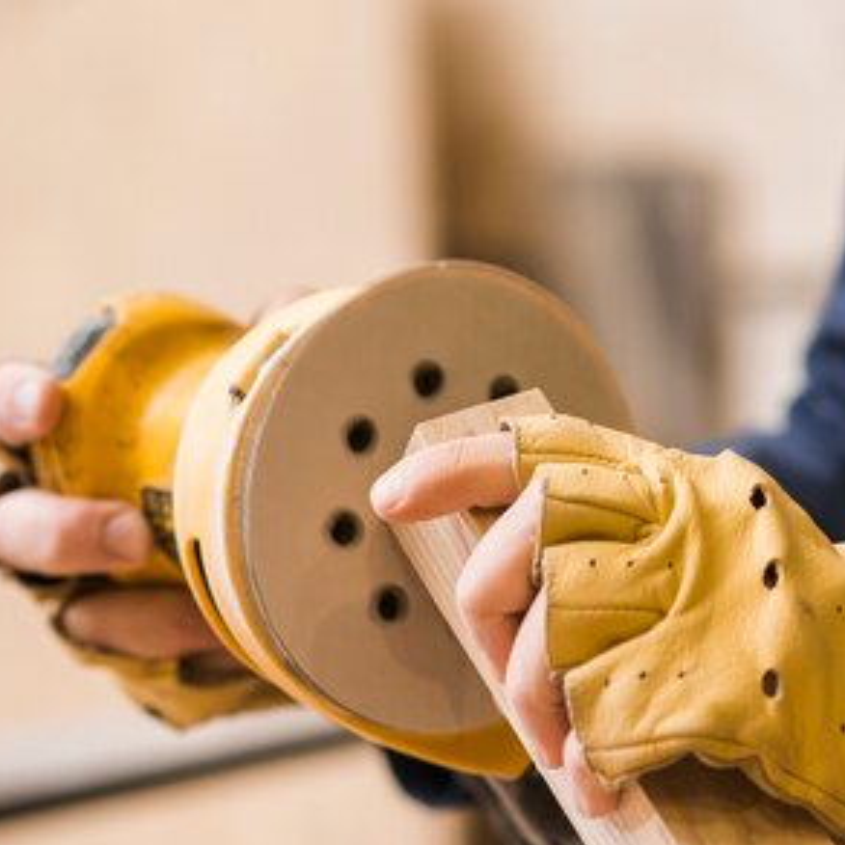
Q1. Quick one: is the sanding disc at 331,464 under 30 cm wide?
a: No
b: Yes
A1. b

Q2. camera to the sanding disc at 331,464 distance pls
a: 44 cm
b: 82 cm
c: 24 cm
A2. b

